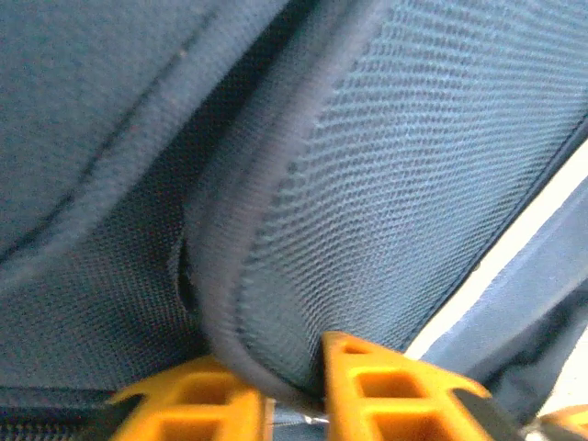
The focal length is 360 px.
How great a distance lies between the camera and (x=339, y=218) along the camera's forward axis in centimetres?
7.2

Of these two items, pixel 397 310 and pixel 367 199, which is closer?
pixel 367 199

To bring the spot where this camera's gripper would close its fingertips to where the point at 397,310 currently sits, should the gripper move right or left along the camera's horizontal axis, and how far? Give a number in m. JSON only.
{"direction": "right", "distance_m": 0.031}

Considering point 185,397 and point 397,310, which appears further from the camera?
point 397,310

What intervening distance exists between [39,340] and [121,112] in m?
0.051

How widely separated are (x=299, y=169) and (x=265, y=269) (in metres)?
0.019

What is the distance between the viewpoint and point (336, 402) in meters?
0.060

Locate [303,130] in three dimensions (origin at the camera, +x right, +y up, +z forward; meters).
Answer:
(0.002, 0.014, 0.057)

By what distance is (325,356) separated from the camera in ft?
0.249

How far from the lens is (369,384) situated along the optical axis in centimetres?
7.2

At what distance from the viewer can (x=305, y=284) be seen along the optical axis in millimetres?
74

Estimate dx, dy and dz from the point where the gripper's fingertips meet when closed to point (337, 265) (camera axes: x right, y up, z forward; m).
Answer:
(0.010, 0.024, -0.015)

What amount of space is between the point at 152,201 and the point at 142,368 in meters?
0.041

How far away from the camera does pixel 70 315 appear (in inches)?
2.85

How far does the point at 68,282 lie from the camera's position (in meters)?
0.069

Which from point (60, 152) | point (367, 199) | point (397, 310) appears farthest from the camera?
point (397, 310)

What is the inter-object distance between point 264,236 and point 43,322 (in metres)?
0.049

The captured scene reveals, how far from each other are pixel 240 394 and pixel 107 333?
3.4 cm

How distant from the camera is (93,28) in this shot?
4.9 cm

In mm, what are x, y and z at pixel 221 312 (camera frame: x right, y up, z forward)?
(-12, -16, 62)

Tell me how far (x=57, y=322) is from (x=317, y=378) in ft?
0.181

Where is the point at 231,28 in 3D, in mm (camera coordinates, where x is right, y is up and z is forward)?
(-9, 30, 56)

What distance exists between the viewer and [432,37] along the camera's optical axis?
0.064m

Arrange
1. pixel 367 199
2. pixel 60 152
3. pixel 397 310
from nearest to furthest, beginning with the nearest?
pixel 60 152
pixel 367 199
pixel 397 310

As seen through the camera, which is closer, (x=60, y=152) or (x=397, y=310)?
(x=60, y=152)

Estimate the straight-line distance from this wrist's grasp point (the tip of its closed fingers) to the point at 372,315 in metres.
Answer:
0.023
